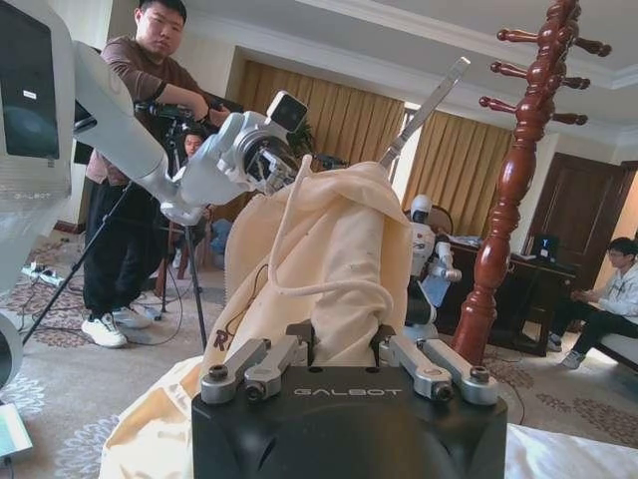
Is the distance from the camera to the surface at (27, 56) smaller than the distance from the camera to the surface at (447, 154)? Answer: yes
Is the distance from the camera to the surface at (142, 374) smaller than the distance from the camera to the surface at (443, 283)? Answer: yes
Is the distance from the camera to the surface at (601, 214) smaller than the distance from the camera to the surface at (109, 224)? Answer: no
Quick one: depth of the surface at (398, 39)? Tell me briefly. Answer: The camera is 3.71 m from the surface at (398, 39).
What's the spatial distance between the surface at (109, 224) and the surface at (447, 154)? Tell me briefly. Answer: The distance is about 4.73 m.
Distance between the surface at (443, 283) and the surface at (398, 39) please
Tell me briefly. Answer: Roughly 2.37 m in a straight line.
